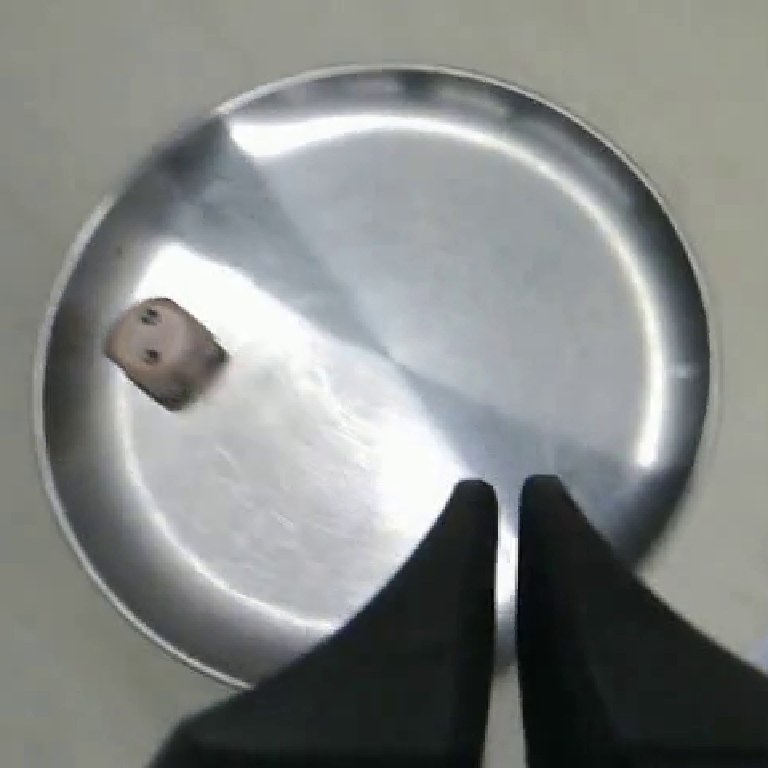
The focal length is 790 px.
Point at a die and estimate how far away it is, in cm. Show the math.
Location: (165, 351)
Edge pixels: (126, 312), (205, 391)
Size in the image = √((205 − 126)² + (391 − 312)²) = 112 px
Actual size ≈ 4.2 cm
Depth = focal length × actual size ÷ size in the image = 790 × 4.2 ÷ 112 = 29.6 cm
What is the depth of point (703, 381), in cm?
32.7
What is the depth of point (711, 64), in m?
0.372
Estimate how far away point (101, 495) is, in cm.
29.1
